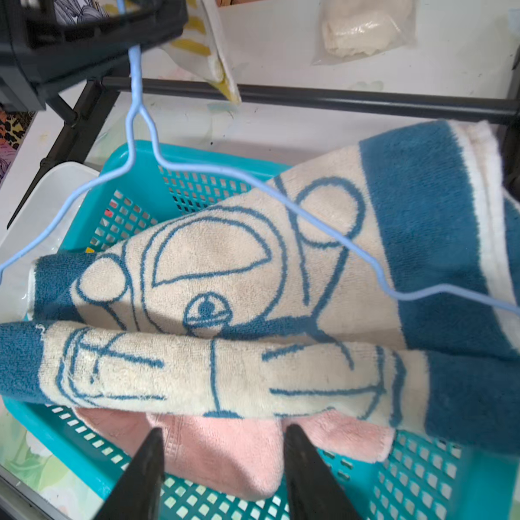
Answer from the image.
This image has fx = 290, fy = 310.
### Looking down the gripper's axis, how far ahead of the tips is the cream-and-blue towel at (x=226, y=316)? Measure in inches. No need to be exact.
around 4 inches

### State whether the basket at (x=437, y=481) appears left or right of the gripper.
right

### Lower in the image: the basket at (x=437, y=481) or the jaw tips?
the basket at (x=437, y=481)

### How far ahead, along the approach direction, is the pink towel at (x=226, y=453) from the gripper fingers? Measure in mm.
around 88 millimeters

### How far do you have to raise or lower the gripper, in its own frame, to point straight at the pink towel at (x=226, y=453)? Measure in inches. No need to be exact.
down by 6 inches

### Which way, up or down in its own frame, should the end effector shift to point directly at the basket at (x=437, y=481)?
down

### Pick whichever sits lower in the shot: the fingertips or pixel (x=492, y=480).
pixel (x=492, y=480)

